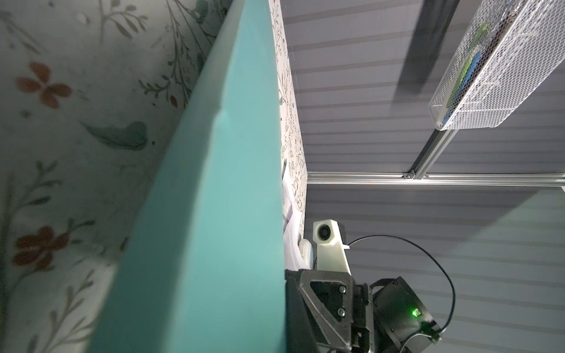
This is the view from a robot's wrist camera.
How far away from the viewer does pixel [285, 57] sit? approximately 42.0 centimeters
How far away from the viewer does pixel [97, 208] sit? approximately 8.0 centimeters
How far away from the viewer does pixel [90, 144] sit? approximately 7.7 centimeters
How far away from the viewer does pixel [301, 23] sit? approximately 43.2 centimeters
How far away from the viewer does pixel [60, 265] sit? approximately 6.9 centimeters
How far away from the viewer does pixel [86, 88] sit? approximately 7.6 centimeters
